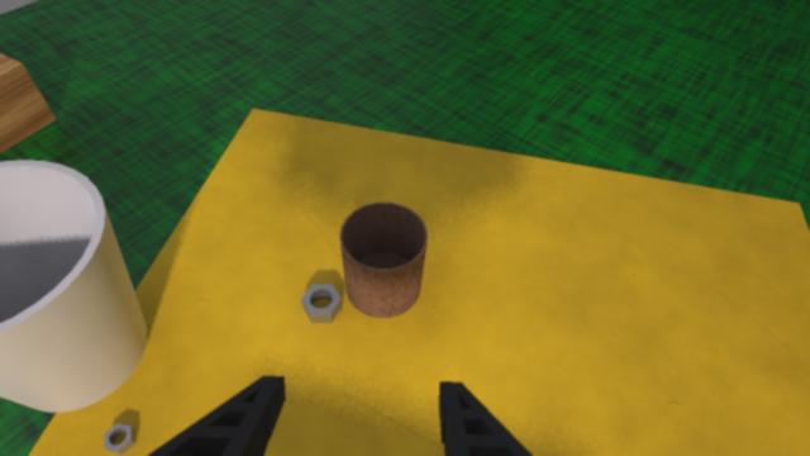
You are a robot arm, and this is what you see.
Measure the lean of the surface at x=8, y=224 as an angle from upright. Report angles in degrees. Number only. 9
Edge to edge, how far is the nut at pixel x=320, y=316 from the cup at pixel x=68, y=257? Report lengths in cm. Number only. 6.8
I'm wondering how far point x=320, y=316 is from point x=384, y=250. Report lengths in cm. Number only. 4.8
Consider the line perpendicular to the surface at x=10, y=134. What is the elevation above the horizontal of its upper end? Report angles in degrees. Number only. 0
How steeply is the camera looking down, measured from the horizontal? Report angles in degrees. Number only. 51
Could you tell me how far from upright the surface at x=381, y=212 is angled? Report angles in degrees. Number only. 1
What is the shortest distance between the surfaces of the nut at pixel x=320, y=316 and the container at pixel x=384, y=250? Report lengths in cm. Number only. 0.5
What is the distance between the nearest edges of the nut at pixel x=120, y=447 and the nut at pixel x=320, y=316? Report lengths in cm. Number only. 8.2
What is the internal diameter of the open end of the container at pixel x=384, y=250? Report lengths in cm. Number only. 3.6
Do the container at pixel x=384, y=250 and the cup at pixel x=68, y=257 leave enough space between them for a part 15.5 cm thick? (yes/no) no
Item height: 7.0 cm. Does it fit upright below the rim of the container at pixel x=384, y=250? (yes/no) no
